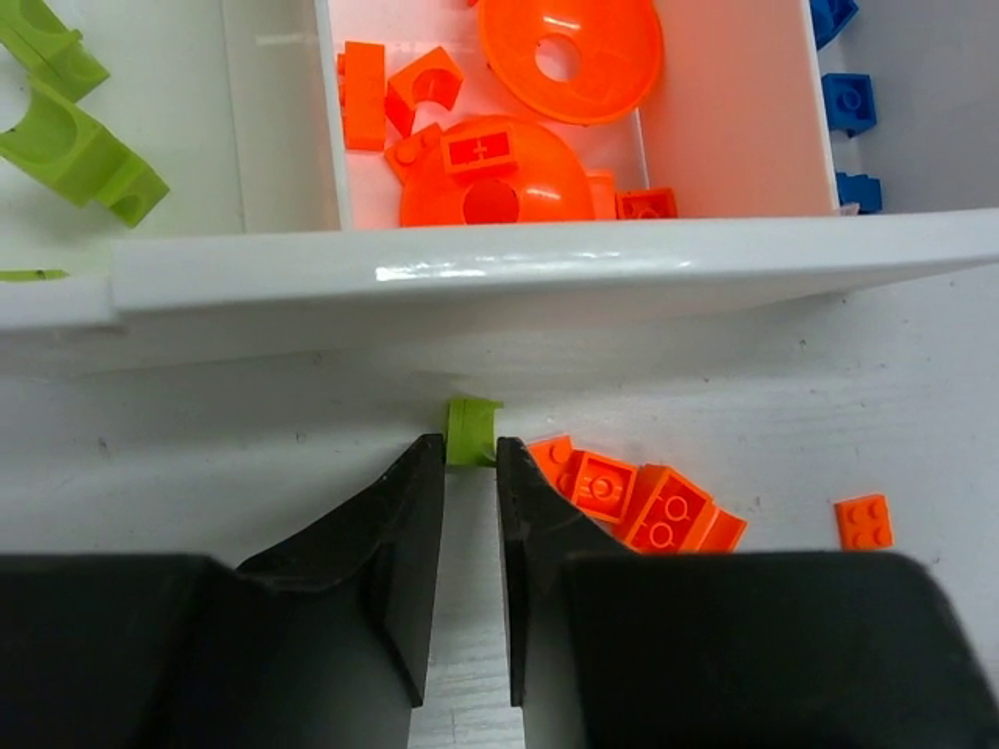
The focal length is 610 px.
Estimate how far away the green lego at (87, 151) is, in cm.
12.0
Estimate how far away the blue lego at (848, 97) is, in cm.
17.4
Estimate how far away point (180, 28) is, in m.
0.147
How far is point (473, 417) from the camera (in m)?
0.157
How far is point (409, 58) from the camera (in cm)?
15.7
